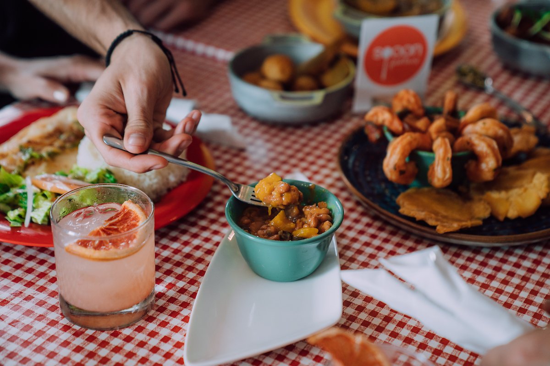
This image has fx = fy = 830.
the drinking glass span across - 6.7cm
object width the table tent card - 8.6cm
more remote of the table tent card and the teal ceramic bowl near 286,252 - the table tent card
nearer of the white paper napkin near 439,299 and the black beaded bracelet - the white paper napkin
